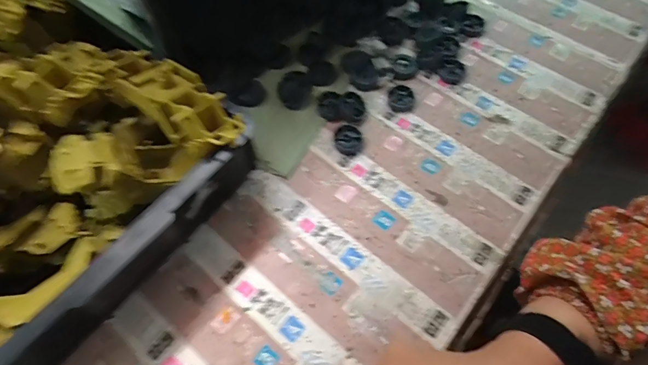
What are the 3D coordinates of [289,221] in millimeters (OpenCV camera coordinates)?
(-39, 45, 446)

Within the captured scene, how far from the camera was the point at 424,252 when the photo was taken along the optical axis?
1.408 feet

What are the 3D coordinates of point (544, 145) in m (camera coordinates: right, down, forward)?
(0.272, -0.046, 0.483)

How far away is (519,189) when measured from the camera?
1.520 ft

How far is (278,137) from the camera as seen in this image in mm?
490

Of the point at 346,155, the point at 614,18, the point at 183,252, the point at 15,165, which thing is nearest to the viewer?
the point at 15,165

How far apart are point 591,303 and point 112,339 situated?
411mm

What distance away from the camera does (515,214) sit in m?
0.448

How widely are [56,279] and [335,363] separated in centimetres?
26.7

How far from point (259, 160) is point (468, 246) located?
0.259 metres

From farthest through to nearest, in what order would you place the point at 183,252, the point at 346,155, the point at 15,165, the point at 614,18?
the point at 614,18, the point at 346,155, the point at 183,252, the point at 15,165

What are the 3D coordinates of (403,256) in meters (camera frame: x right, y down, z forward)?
(0.087, 0.081, 0.428)

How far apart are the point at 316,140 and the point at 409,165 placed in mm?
121

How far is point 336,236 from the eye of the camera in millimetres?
438

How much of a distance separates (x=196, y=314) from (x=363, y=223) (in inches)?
7.91

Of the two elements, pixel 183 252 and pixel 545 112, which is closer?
pixel 183 252

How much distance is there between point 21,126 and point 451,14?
0.546 metres

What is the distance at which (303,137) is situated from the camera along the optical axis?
50.2 cm

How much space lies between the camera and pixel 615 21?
1.764ft

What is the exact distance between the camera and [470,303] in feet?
1.317

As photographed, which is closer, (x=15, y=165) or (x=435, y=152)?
(x=15, y=165)

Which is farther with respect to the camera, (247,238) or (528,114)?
(528,114)

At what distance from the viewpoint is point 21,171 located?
0.363m
